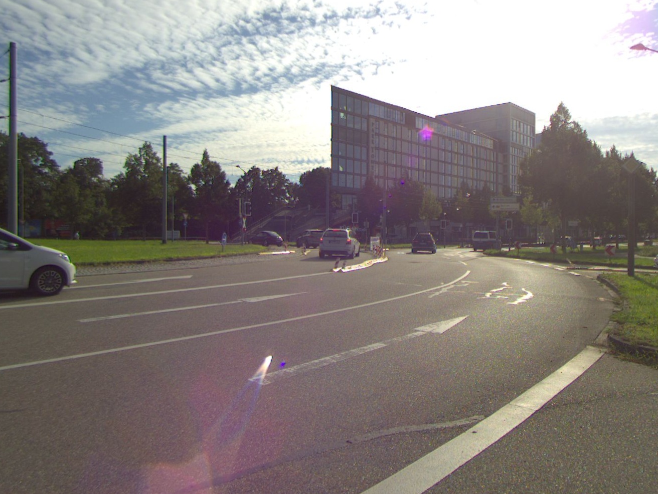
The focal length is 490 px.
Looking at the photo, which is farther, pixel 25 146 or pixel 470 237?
pixel 25 146

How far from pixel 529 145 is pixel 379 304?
150 ft

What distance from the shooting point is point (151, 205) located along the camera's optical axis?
218 feet

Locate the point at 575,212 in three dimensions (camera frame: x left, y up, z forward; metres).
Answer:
(-26.27, 3.46, 50.36)

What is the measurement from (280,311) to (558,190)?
4877 centimetres

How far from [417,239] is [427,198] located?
1568 inches

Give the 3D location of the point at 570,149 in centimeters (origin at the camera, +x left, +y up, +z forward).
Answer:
(-2366, 911, 4618)

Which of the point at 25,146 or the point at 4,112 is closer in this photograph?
the point at 4,112

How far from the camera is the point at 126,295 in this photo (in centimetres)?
982

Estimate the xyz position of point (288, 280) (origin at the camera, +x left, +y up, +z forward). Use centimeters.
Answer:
(100, -82, 1271)

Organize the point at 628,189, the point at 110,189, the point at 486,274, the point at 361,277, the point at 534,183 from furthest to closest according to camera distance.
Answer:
the point at 110,189
the point at 628,189
the point at 534,183
the point at 486,274
the point at 361,277

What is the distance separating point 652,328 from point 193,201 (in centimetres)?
6406

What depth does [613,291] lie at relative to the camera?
11450 mm

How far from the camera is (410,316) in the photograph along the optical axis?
8081 millimetres

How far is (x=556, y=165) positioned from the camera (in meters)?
46.7

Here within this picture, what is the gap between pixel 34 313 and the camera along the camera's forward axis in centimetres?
799

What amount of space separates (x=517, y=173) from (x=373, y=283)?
41314 mm

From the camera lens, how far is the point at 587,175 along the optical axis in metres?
49.5

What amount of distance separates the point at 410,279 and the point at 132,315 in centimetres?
786

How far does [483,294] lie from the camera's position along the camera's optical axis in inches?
429

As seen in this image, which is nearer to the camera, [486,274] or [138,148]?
[486,274]

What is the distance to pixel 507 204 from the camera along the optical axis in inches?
1668

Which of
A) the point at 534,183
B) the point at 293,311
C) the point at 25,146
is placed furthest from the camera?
the point at 25,146
